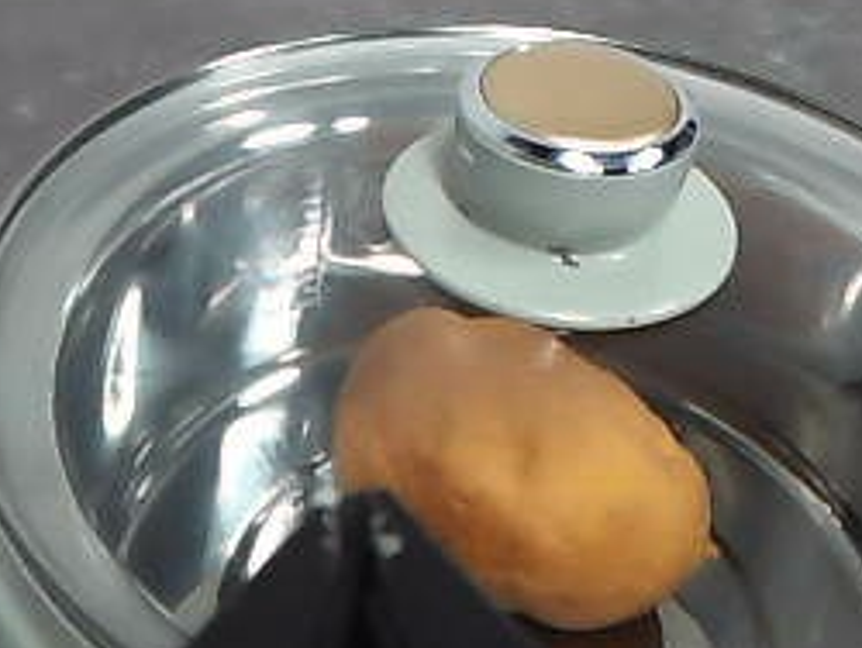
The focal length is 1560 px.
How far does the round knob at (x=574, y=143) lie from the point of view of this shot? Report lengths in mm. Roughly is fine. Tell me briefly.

Close to 284 mm.

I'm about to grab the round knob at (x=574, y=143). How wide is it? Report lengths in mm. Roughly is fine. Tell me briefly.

Probably around 42 mm.

